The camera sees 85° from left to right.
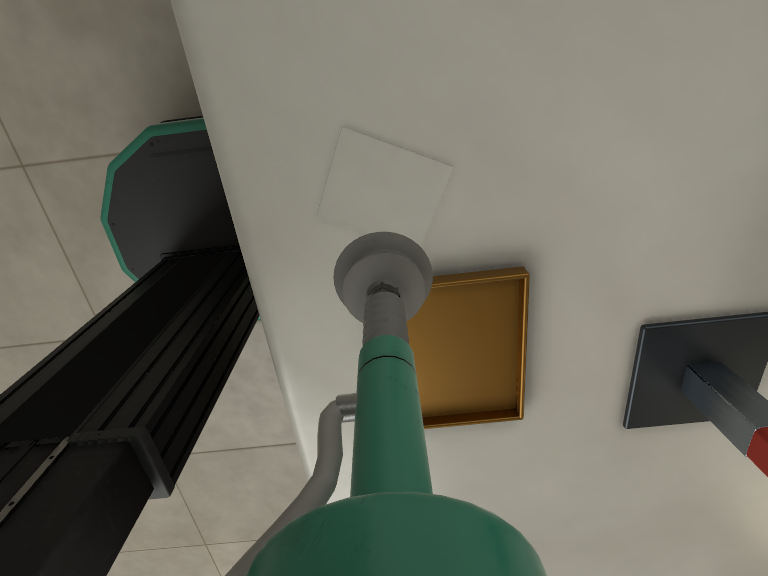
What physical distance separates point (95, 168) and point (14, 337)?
2.461ft

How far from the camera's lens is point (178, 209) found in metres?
1.052

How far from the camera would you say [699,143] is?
35.4 cm

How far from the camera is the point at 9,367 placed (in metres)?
1.558

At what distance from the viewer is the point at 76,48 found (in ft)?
3.644

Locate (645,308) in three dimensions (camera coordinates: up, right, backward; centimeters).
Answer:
(-2.1, 26.4, -42.4)

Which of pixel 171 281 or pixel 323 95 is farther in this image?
pixel 171 281

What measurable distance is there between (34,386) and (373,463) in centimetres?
75.8

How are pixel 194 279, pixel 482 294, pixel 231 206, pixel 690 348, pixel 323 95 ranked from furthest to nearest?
1. pixel 194 279
2. pixel 690 348
3. pixel 482 294
4. pixel 231 206
5. pixel 323 95

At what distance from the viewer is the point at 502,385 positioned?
46.0 cm

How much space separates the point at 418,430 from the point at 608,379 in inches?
17.30

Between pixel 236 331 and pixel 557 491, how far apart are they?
24.39 inches

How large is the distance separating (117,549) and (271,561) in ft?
1.827

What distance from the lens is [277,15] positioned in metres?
0.310

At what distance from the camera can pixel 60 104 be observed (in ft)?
3.837

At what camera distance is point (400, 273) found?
0.566 feet

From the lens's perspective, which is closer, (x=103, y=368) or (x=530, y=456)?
(x=530, y=456)

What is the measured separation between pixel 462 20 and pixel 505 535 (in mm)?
346

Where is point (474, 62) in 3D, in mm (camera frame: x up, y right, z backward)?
(174, 70, -325)

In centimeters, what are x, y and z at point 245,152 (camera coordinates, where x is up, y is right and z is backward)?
(11.4, -11.6, -35.2)

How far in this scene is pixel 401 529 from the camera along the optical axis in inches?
2.26

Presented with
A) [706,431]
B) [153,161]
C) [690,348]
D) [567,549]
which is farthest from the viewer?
[153,161]

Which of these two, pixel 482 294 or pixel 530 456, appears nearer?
pixel 482 294
